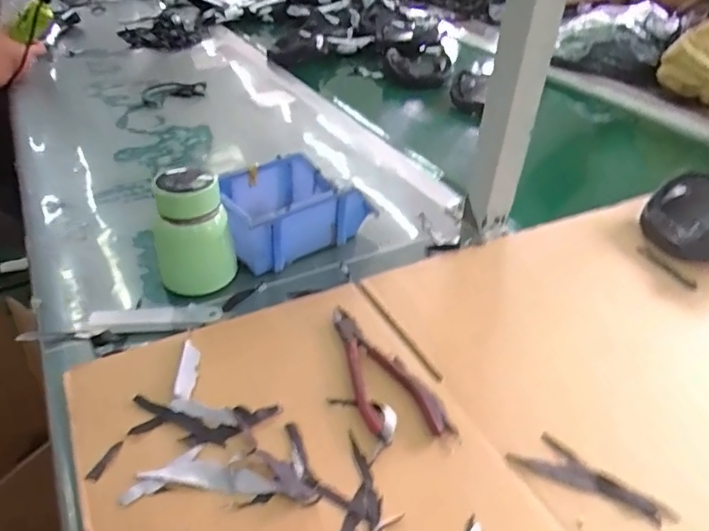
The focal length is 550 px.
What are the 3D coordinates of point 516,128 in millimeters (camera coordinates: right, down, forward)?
(175, -150, 614)

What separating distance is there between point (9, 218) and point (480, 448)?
1.685 m

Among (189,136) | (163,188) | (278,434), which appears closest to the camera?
(278,434)

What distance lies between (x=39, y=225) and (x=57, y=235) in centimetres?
3.6

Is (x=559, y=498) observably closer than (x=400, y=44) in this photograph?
Yes

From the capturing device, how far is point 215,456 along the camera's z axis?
405 mm

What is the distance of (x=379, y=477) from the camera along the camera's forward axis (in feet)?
1.332

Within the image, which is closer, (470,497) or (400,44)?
(470,497)

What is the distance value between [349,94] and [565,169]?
3.693 feet

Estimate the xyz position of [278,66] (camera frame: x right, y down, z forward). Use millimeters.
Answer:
(-167, -431, 1184)

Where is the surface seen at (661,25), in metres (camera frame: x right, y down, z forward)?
(0.633, -0.497, 1.191)

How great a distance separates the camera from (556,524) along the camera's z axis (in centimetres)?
39.1

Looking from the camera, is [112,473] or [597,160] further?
[597,160]

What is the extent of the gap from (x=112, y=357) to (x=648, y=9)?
1336mm

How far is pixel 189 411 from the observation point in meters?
0.435

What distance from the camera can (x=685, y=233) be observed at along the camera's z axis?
2.171ft

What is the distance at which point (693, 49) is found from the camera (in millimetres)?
1057

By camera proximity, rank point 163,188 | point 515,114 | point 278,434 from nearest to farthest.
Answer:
point 278,434, point 163,188, point 515,114

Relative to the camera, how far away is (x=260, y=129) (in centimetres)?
100.9

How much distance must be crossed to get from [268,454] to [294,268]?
25.3 cm

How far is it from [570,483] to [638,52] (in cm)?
102.9

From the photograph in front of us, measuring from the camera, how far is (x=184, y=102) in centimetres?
100.4

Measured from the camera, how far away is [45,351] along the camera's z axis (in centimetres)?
50.1
